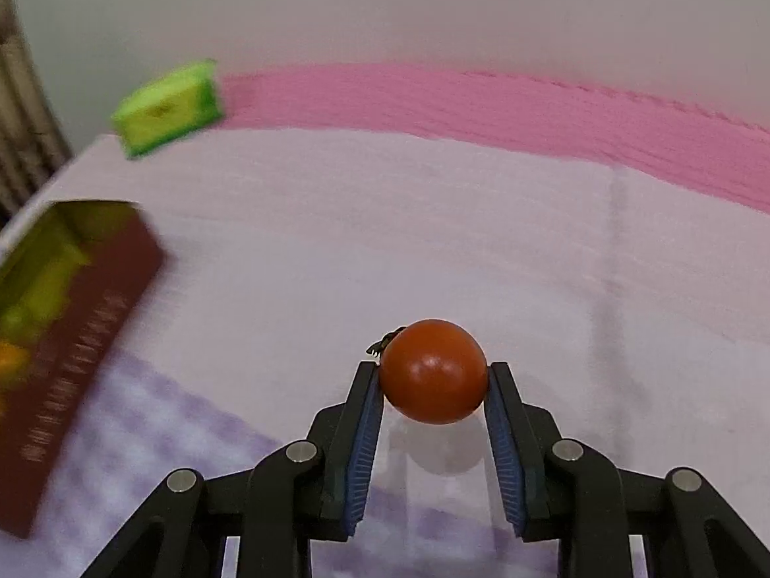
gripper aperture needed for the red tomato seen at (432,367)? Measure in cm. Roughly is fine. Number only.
3
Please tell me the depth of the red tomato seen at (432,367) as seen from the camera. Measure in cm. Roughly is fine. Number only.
11
